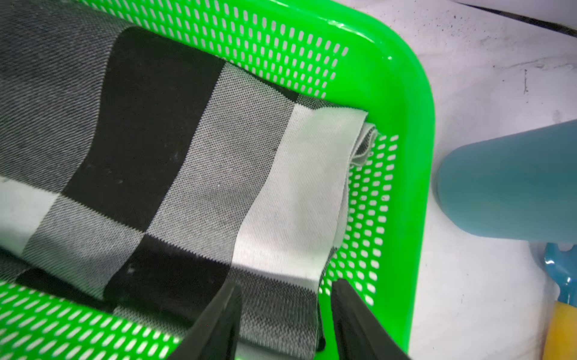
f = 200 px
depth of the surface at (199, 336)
6.4 cm.
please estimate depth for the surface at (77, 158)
16.8 cm.
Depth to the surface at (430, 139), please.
14.0 cm.
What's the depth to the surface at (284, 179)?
17.8 cm.
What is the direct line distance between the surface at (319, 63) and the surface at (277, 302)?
18.5 cm.
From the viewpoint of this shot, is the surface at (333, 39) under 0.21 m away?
Yes.
